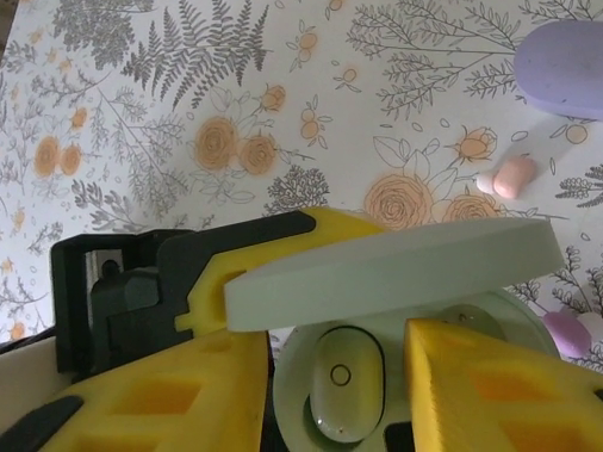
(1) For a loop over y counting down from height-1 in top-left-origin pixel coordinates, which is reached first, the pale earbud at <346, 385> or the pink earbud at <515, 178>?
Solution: The pale earbud
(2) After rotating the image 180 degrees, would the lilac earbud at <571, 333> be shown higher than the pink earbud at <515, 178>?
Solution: Yes
